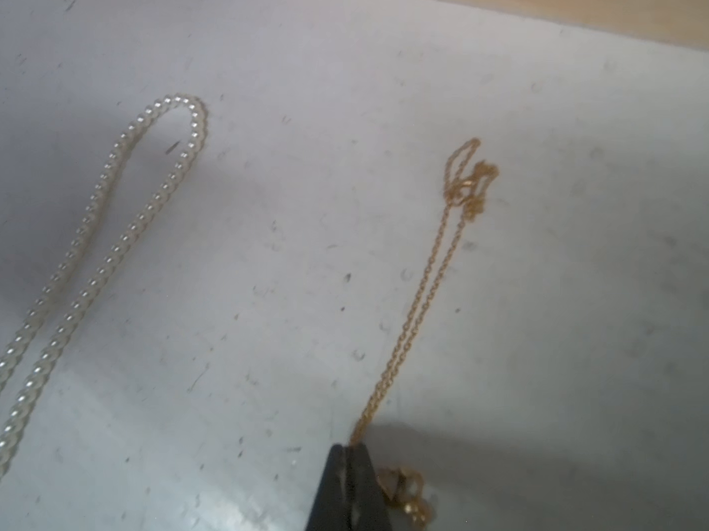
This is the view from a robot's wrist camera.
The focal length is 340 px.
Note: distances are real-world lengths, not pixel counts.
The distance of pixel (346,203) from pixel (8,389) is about 6.1 inches.
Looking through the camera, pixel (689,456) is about 3.3 inches away.
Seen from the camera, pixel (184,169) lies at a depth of 5.8 inches.
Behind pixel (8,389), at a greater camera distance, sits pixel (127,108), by 1.5 inches.
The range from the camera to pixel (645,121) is 4.4 inches.
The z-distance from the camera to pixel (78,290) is 5.6 inches.
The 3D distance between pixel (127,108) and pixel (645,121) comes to 8.8 inches.
